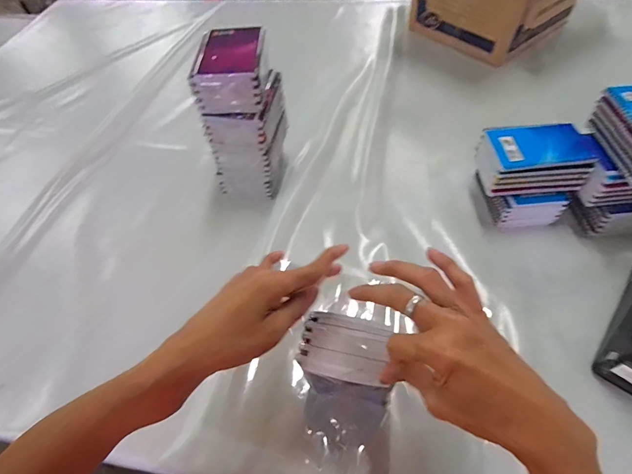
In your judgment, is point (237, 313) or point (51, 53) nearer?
point (237, 313)

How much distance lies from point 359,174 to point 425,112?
259 mm

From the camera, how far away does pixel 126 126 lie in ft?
2.570

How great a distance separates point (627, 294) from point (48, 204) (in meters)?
0.961

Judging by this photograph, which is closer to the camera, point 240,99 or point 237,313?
point 237,313

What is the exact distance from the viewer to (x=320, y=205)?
0.597 m

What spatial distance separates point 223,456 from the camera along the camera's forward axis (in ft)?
1.321

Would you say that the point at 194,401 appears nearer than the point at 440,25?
Yes

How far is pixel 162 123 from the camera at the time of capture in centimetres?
81.2

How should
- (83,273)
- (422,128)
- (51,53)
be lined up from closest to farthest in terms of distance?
(83,273)
(422,128)
(51,53)

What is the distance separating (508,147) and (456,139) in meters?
0.214

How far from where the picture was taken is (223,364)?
0.793 feet

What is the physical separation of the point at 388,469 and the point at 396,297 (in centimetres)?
26.5

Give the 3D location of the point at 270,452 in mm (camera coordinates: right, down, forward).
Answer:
(-55, 260, 406)

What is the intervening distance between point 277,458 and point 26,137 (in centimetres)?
91.0

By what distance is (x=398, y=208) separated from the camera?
23.38 inches

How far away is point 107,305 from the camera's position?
506 millimetres

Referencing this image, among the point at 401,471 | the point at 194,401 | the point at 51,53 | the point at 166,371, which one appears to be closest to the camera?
the point at 166,371

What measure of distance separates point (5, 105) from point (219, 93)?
0.777m

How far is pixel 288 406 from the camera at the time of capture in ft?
1.407

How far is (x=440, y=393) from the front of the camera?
21.8 centimetres

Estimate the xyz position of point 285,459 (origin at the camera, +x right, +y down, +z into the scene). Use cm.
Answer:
(-3.6, 26.6, 40.3)

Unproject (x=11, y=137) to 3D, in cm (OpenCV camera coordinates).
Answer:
(-70.8, -22.9, 81.7)
